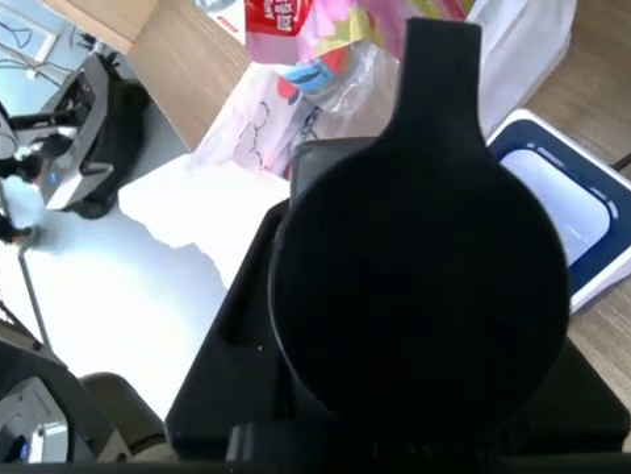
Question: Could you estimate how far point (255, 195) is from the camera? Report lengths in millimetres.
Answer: Maybe 295mm.

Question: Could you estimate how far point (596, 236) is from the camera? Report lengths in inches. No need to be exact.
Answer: 8in or so.

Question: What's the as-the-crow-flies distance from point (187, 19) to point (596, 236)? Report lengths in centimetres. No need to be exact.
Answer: Close to 51cm.

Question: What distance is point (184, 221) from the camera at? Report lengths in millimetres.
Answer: Depth: 297mm.

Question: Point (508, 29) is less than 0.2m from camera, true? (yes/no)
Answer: no

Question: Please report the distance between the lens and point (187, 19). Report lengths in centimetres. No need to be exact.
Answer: It's roughly 53cm from the lens.

